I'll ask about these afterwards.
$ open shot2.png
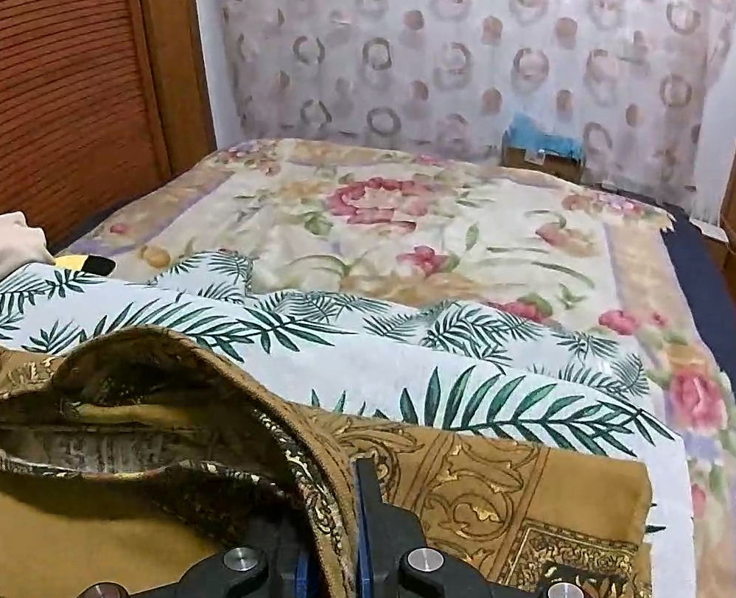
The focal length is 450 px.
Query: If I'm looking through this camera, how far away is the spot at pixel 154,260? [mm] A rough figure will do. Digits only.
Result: 778
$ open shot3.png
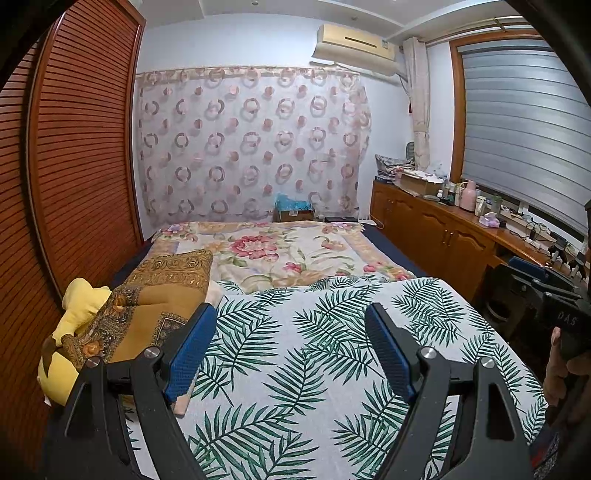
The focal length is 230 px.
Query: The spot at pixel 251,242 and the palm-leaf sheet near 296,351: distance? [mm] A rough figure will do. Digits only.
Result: 925
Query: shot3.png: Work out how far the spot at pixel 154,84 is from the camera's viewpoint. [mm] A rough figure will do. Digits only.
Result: 1381
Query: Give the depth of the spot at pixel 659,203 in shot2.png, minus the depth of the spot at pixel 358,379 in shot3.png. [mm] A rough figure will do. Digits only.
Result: 1328
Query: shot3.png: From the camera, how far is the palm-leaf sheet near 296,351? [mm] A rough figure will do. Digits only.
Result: 293
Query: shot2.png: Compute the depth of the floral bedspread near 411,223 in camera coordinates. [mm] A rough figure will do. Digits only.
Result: 917
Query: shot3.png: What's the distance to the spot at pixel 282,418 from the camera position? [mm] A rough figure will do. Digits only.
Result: 201
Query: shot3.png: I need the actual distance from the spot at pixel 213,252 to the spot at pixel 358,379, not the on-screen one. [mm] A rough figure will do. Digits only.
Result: 919
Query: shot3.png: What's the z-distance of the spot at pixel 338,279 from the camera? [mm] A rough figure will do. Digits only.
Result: 770
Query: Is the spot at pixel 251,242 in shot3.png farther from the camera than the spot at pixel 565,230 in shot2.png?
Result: Yep
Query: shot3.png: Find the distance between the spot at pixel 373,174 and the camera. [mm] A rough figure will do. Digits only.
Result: 2160
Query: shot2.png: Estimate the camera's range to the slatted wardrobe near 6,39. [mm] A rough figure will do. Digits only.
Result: 616
